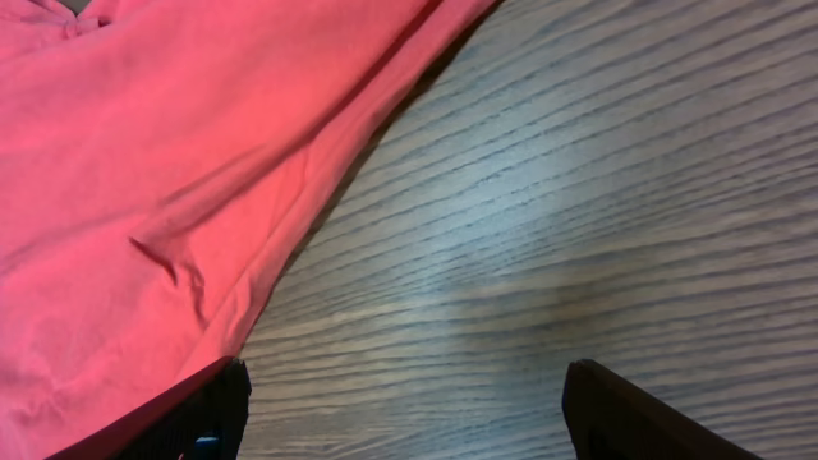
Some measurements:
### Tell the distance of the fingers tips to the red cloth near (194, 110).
23.9 cm

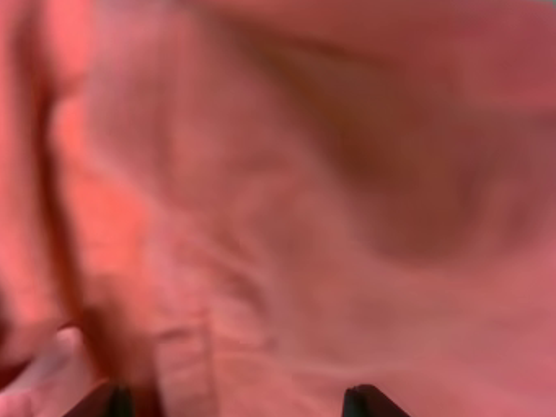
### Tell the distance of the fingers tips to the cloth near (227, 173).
9.0 cm

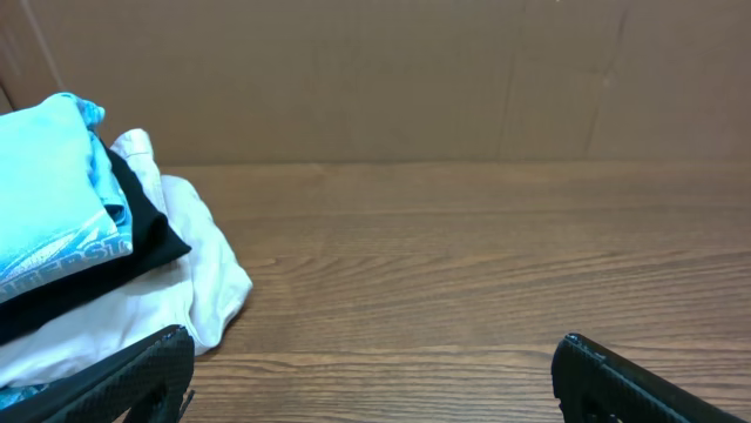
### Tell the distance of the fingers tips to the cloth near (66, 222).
22.2 cm

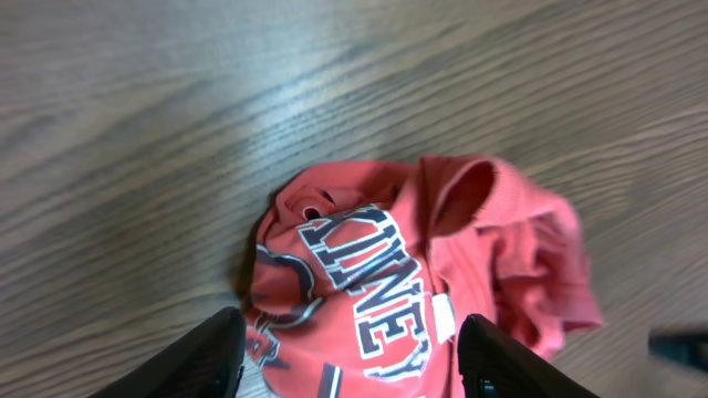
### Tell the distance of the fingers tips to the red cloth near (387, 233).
9.7 cm

